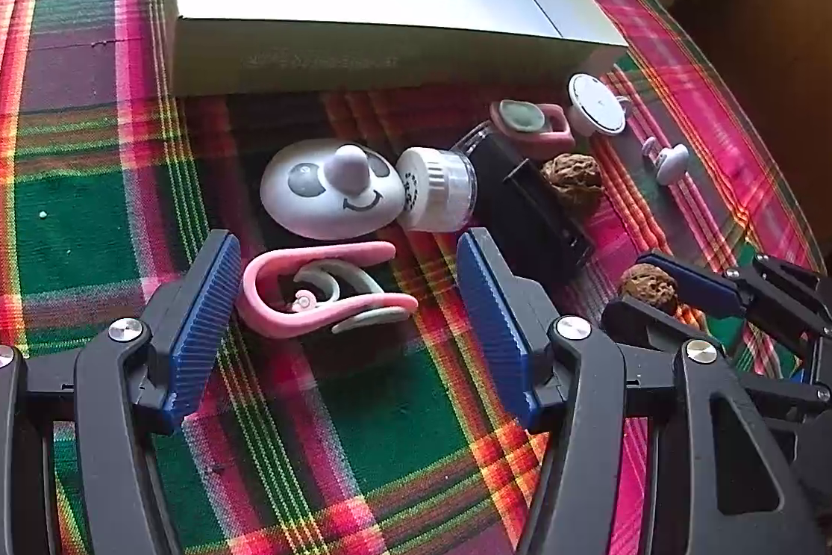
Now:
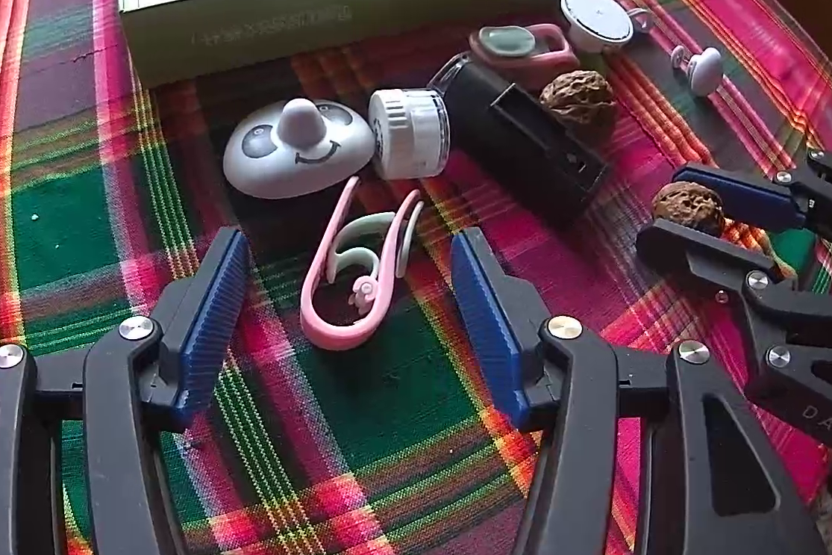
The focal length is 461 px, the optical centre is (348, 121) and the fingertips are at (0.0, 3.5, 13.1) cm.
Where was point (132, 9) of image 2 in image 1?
[188, 14]
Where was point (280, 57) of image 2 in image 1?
[312, 91]
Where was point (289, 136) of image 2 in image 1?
[339, 181]
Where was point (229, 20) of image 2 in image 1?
[281, 49]
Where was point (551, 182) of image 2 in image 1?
[546, 252]
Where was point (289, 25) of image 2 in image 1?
[332, 64]
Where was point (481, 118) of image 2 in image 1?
[497, 186]
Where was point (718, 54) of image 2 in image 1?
[686, 151]
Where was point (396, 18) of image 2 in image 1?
[422, 73]
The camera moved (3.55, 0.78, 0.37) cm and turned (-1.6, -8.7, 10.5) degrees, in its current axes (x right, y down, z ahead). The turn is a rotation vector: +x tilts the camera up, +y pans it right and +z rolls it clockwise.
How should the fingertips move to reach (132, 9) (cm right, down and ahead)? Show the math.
In image 1: (188, 14)
Lens distortion: too large to triangulate
Depth ≈ 12.8 cm
Right of the camera ≈ -6.7 cm
Down from the camera ≈ -3.4 cm
From the fingertips = (right, down, depth) − fingertips = (-6.7, -3.4, 12.8) − (0.0, 3.5, 13.1) = (-6.7, -6.9, -0.3) cm
Between the fingers? no
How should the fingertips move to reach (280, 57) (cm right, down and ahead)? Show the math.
In image 1: (312, 91)
Lens distortion: small
Corrected for the turn = (312, 91) rotated by (1.6, 8.7, -10.5) degrees = (376, 79)
Shift in x = 376 − 280 = 96 px
Pixels from centre = 376 − 348 = 28 px
Depth = (focal length × move right − pixels from centre × move ahead) / shift = (461 × 3.55 − 28 × 0.37) / 96 = (1636.55 − 10.36) / 96 = 1626.19 / 96 = 16.9 cm
Right of the camera = (x − centre x) × depth / focal length = (280 − 348) × 16.9 / 461 = -2.5 cm
Down from the camera = (y − centre y) × depth / focal length = (57 − 121) × 16.9 / 461 = -2.3 cm
From the fingertips = (right, down, depth) − fingertips = (-2.5, -2.3, 16.9) − (0.0, 3.5, 13.1) = (-2.5, -5.8, 3.8) cm
Between the fingers? no
